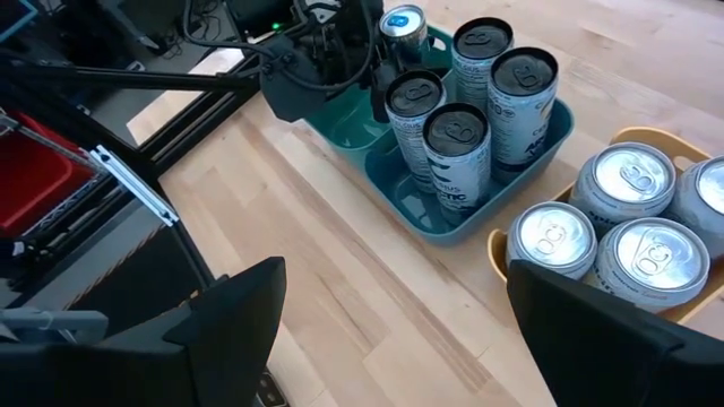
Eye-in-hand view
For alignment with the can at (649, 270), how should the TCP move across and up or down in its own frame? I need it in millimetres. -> Right by 188 millimetres / down by 75 millimetres
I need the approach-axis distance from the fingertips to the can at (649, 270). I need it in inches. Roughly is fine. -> Approximately 5 inches
